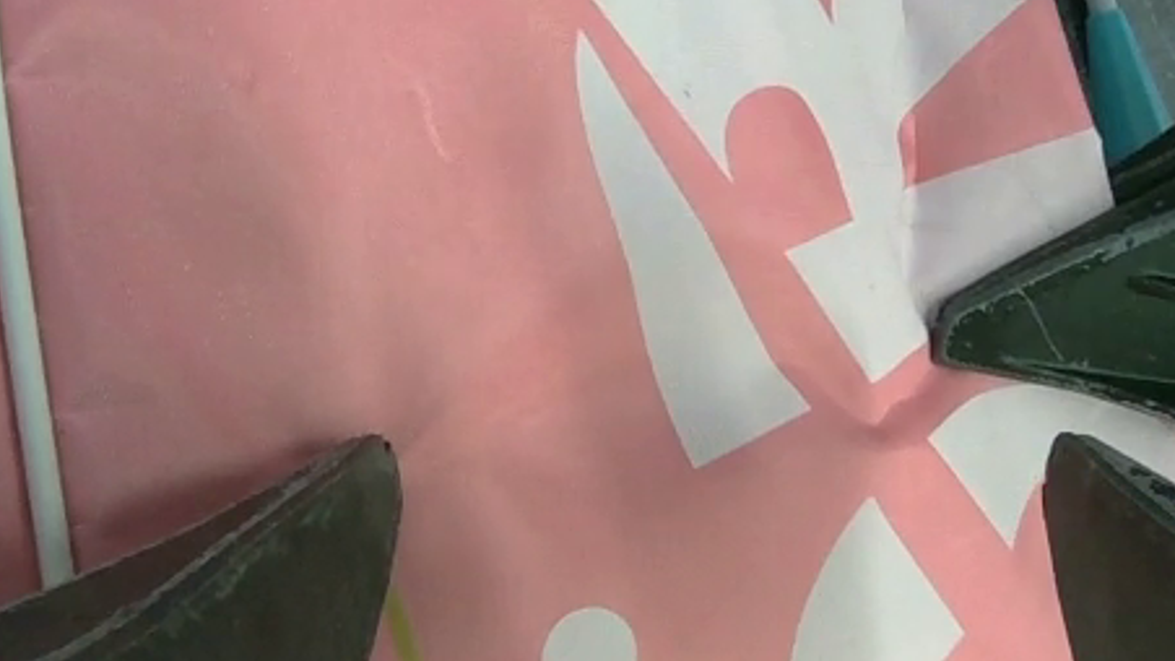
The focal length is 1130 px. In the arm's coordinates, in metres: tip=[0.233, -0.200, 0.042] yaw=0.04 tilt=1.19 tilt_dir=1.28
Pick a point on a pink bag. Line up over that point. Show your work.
Pink bag: pixel (542, 74)
Where the gripper would land: (627, 474)
Offset right in the image ≈ -0.018 m
Offset up in the image ≈ 0.057 m
Image right, in the arm's axes = (cos(yaw), sin(yaw)) = (cos(0.04), sin(0.04)) = (0.999, 0.040)
Image up, in the arm's axes = (-sin(yaw), cos(yaw)) = (-0.040, 0.999)
Move = offset right · image right + offset up · image up = -0.018 · (0.999, 0.040) + 0.057 · (-0.040, 0.999) = (-0.020, 0.056) m
New position = tip + move = (0.233, -0.200) + (-0.020, 0.056) = (0.213, -0.144) m
Distance to move = √((-0.020)² + 0.056²) = 0.059 m
Lined up before moving (within 0.02 m)? 0.059 ≥ 0.02, so no
